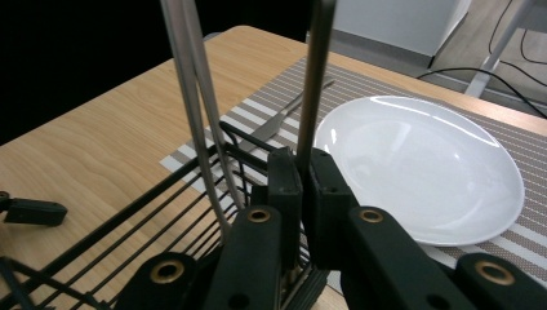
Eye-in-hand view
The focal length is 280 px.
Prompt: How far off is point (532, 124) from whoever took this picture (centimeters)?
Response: 34.2 cm

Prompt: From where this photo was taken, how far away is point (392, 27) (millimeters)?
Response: 1620 mm

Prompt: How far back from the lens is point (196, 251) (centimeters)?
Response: 23.6 cm

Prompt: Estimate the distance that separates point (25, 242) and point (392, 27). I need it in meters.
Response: 1.839 m

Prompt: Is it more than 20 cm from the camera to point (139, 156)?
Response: yes

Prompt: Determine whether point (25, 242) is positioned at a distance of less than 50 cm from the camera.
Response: yes

